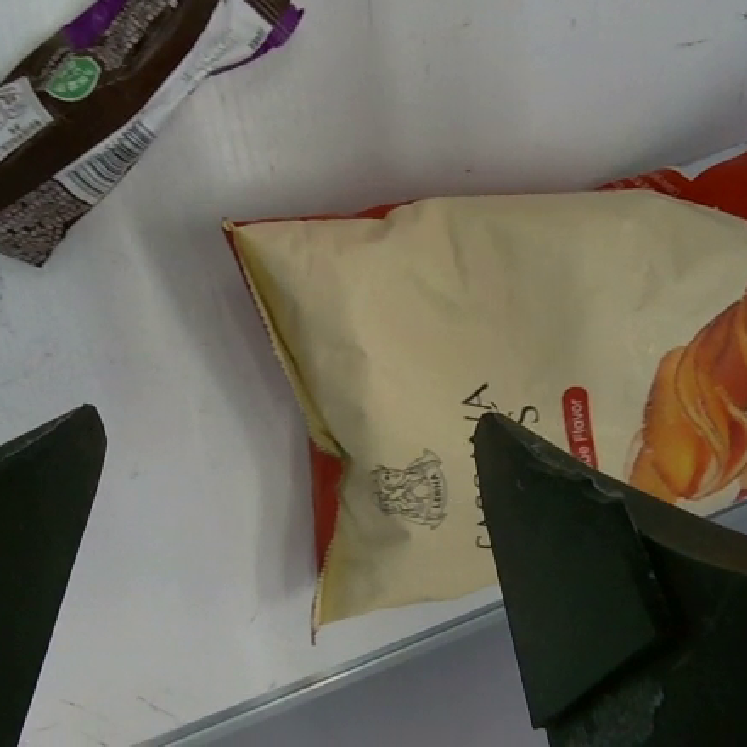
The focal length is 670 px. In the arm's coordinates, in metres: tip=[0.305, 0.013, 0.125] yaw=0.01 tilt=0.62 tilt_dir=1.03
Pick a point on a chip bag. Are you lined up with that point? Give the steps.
Chip bag: at (671, 338)
Where the gripper would land if it went straight down: (193, 290)
Offset right in the image: about 0.140 m
Offset up in the image: about -0.004 m
Image right, in the arm's axes = (cos(yaw), sin(yaw)) = (cos(0.01), sin(0.01)) = (1.000, 0.010)
Image up, in the arm's axes = (-sin(yaw), cos(yaw)) = (-0.010, 1.000)
Move = offset right * image right + offset up * image up = 0.140 * (1.000, 0.010) + (-0.004) * (-0.010, 1.000) = (0.140, -0.003) m
New position = tip + move = (0.305, 0.013) + (0.140, -0.003) = (0.445, 0.010) m
Length of the move = sqrt(0.140^2 + (-0.003)^2) = 0.140 m
Lined up (within 0.02 m)? 0.140 >= 0.02, so no
